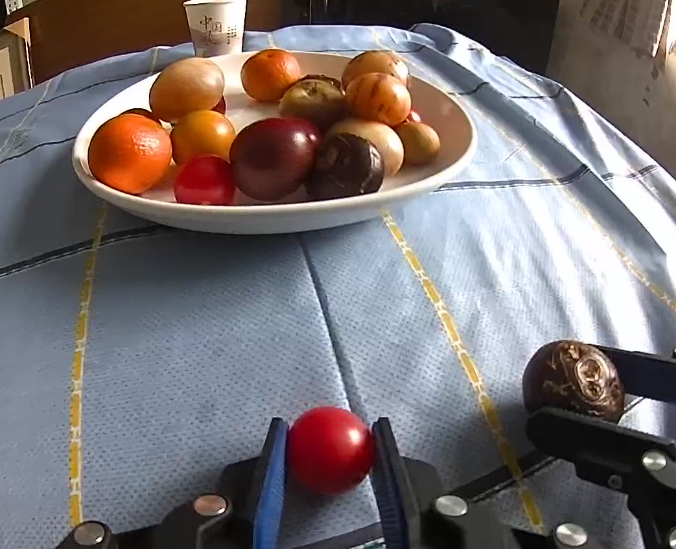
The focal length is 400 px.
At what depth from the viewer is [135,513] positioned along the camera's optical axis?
102mm

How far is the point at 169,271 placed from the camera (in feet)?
0.58

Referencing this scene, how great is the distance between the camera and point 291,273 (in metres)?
0.18

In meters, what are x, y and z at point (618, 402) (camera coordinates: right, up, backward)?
(0.102, -0.042, -0.113)

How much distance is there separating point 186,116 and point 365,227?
0.12 meters

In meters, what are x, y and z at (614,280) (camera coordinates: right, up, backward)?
(0.170, 0.003, -0.204)

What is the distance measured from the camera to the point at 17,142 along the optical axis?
0.943ft

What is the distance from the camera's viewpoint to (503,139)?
1.033ft

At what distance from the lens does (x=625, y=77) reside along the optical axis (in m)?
1.07

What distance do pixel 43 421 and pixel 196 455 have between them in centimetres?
6.9

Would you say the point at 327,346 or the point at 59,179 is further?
the point at 59,179

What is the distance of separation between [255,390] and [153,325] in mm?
54

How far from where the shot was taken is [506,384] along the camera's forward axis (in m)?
0.15

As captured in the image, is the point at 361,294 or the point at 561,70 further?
the point at 561,70

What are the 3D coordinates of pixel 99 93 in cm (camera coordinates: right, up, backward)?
(-26.4, 21.7, -36.1)

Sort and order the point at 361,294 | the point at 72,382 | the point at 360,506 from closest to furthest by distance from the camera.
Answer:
the point at 360,506
the point at 72,382
the point at 361,294

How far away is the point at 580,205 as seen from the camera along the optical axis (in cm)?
25.7

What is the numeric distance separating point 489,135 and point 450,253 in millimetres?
177

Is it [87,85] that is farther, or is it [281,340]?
[87,85]

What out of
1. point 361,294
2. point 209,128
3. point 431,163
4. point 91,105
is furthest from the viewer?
point 91,105

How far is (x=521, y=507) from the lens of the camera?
114mm

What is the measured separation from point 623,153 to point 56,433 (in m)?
0.50

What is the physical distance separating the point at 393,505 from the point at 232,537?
36mm
